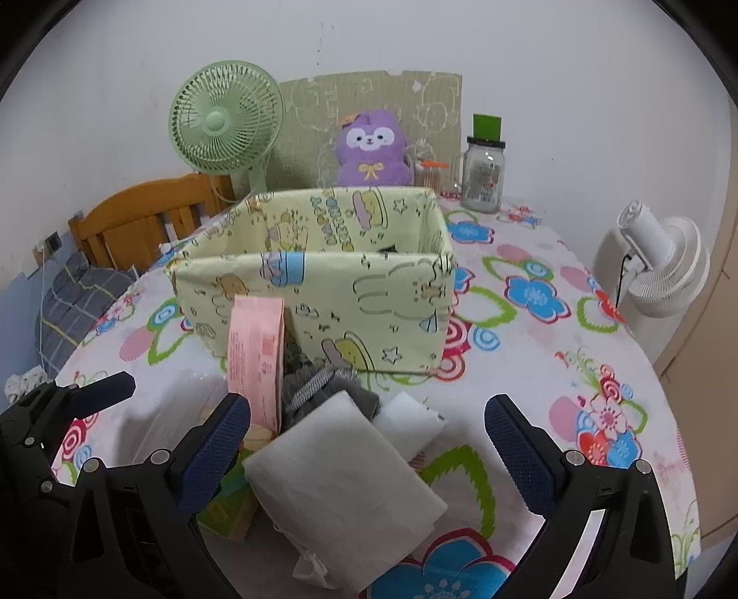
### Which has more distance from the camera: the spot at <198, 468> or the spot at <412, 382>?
spot at <412, 382>

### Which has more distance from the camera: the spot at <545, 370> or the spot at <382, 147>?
spot at <382, 147>

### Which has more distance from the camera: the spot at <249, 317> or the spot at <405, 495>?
spot at <249, 317>

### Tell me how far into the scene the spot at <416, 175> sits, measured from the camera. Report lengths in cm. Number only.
50.3

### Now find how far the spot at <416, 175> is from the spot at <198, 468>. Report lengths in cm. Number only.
56.2

